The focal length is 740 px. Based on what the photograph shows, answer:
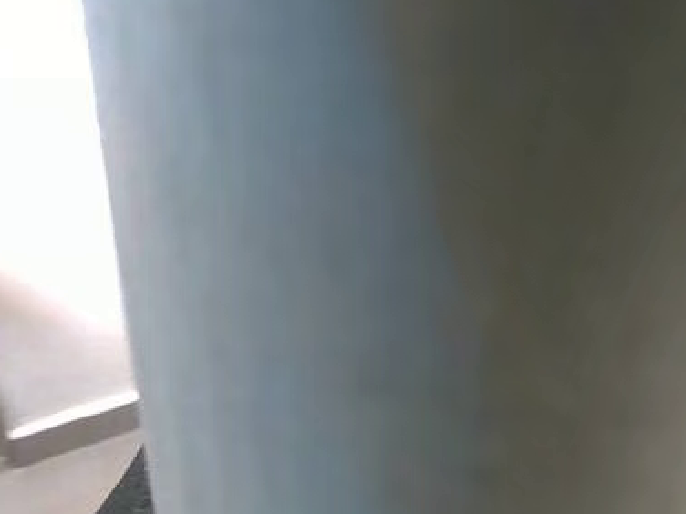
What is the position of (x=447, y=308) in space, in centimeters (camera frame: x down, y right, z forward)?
(0.4, 0.7, 5.4)

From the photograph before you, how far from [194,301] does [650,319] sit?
0.112 feet

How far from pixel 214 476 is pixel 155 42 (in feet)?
0.113

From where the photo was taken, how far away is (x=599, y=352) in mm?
54

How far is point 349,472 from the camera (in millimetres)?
57

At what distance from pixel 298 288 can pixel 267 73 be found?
0.051 ft

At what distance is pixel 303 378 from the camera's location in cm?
5.6

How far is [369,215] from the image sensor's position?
0.054 meters

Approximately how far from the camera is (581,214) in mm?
52

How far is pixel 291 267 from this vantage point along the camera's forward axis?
0.182 feet

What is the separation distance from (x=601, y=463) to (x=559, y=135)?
0.025m

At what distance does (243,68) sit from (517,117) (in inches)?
0.76

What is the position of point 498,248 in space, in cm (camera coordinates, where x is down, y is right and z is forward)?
(-0.1, 1.1, 5.3)

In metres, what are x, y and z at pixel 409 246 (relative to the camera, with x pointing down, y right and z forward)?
(-0.001, 0.005, 0.054)

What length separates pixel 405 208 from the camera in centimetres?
5.3

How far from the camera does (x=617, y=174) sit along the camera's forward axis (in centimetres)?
5.2

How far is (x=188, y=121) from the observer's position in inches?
2.19

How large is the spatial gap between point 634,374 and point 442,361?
1.4cm
